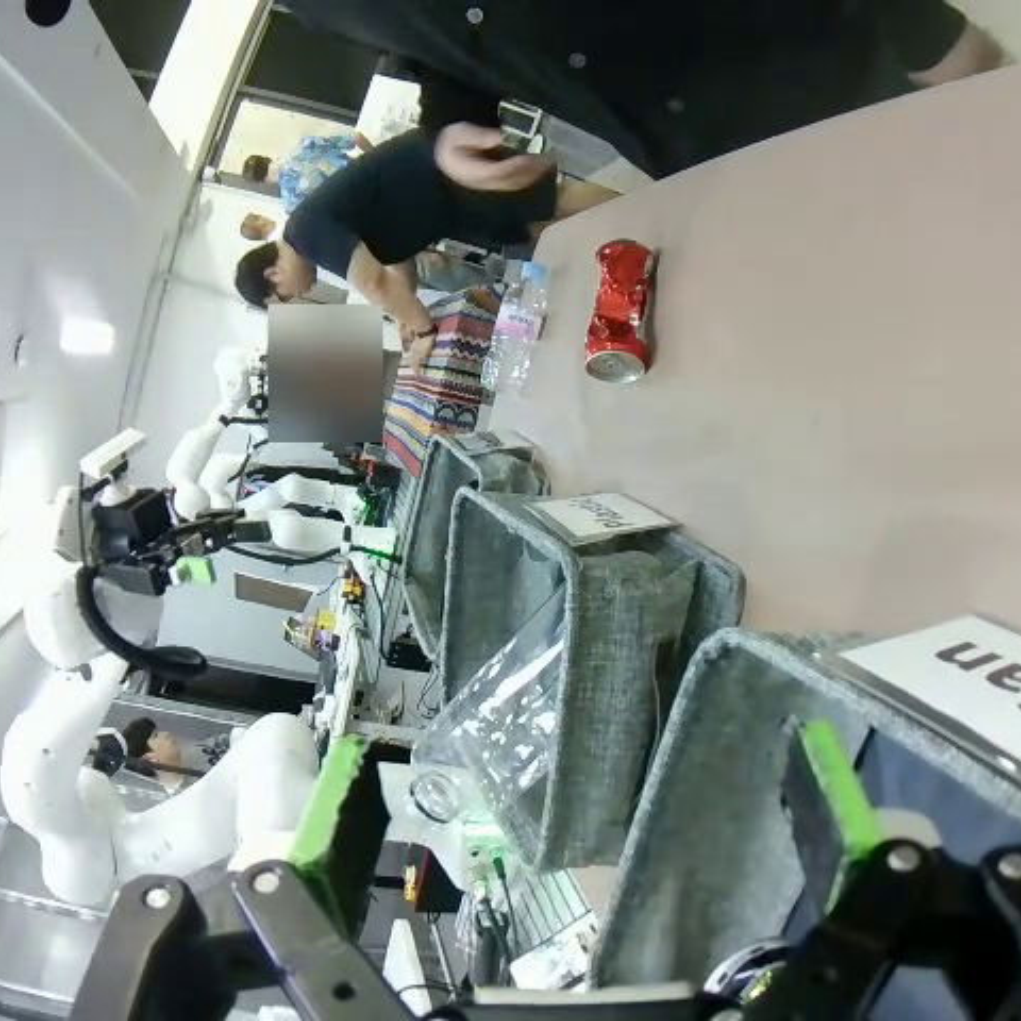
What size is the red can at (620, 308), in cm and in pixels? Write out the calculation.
Actual size ≈ 12.5 cm
Opposite edges: (617, 382), (624, 242)
Size in the image = √((624 - 617)² + (382 - 242)²) = 140 px
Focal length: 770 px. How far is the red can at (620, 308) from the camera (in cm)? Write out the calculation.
Depth = focal length · actual size / size in the image = 770 · 12.5 / 140 = 68.8 cm
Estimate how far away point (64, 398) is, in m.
3.601
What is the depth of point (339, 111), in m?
5.068
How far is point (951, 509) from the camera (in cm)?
31.5
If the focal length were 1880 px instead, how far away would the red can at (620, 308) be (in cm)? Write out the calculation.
Depth = focal length · actual size / size in the image = 1880 · 12.5 / 140 = 167.9 cm
